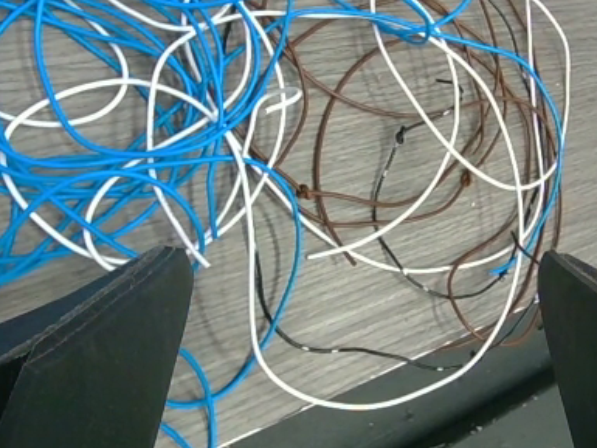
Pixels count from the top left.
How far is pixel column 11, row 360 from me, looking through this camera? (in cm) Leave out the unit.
8.5
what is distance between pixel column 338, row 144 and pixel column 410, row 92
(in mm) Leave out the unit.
38
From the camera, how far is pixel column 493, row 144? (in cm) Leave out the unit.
28.8
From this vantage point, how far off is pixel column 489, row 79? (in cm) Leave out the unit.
29.2
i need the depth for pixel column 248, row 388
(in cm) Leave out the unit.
23.3
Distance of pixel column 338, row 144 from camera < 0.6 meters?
yes
